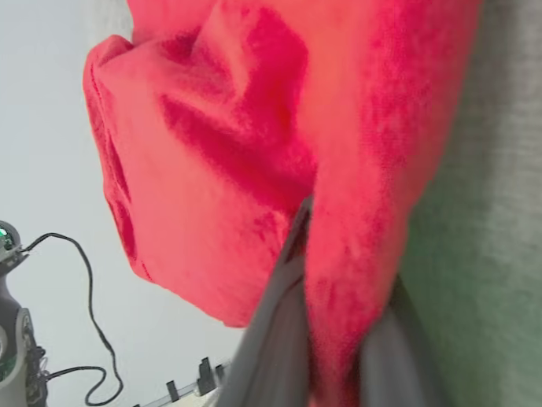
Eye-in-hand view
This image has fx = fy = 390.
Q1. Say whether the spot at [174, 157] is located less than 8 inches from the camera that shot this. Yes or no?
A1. yes

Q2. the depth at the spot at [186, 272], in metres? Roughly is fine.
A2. It's roughly 0.18 metres from the lens.

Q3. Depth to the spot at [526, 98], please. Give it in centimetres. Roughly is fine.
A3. 6 centimetres.

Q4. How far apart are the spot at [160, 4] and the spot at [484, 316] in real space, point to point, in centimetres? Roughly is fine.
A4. The distance is about 19 centimetres.

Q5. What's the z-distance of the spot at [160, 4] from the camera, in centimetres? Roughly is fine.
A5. Roughly 18 centimetres.

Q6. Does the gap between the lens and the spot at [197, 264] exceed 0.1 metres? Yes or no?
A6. yes

